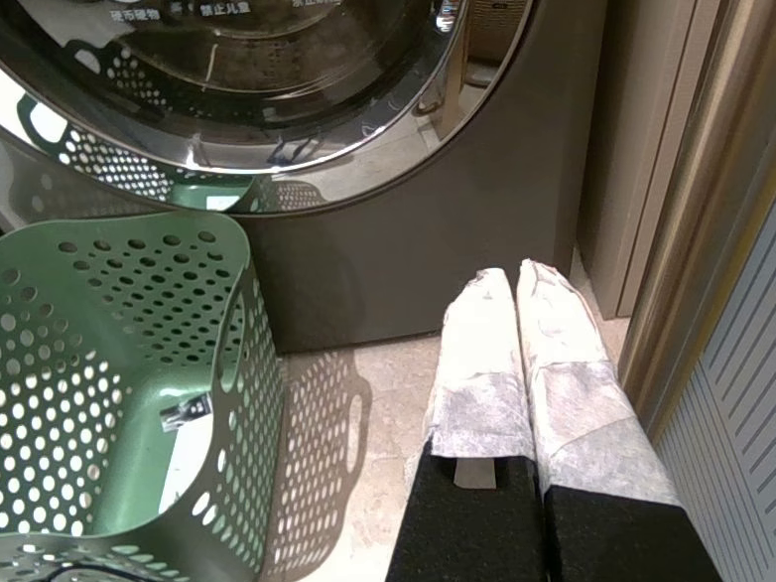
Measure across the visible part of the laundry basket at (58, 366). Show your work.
True span ≈ 36.4 cm
Edges: (34, 577), (75, 220)
Span in the image = √((75 − 34)² + (577 − 220)²) = 359 px
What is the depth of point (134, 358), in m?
0.874
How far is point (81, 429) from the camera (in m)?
0.793
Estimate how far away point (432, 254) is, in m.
0.800
